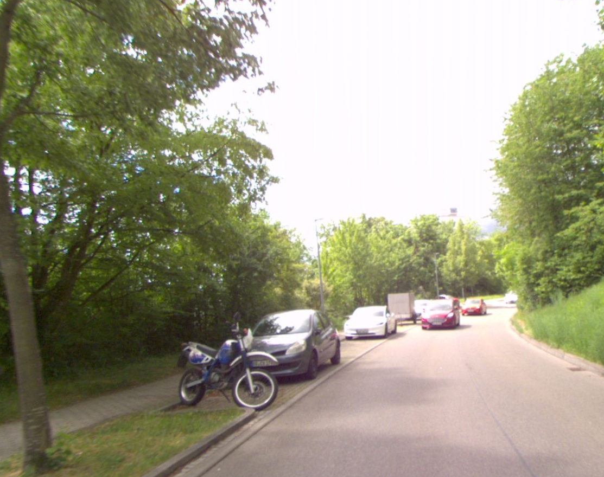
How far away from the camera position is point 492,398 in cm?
790

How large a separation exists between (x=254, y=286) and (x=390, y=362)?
26.6ft

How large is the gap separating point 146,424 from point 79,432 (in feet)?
2.85

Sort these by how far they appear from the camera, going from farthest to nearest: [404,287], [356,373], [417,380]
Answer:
[404,287] → [356,373] → [417,380]

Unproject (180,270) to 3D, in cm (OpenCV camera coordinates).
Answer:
(-345, 106, 1607)

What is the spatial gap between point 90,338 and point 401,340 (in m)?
12.6

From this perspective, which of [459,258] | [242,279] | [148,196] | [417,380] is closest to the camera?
[417,380]

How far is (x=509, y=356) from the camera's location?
13.7 metres

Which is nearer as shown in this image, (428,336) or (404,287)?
(428,336)

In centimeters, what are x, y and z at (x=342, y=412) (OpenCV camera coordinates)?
(68, 276, 759)

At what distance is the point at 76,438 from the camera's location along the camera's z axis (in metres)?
7.09

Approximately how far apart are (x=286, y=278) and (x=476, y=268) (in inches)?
1272

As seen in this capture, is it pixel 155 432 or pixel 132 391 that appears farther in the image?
pixel 132 391

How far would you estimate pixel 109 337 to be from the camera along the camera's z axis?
14303 millimetres

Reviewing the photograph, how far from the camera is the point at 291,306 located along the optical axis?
23.4 metres

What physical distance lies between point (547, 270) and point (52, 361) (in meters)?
21.6

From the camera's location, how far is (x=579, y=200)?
2383 cm

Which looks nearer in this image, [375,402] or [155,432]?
[155,432]

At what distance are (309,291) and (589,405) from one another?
20833mm

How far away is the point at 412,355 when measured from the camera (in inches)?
599

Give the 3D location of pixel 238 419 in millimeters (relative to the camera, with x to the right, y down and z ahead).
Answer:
(-859, 2621, 7148)

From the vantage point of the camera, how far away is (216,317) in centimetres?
1850

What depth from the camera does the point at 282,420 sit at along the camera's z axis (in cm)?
722
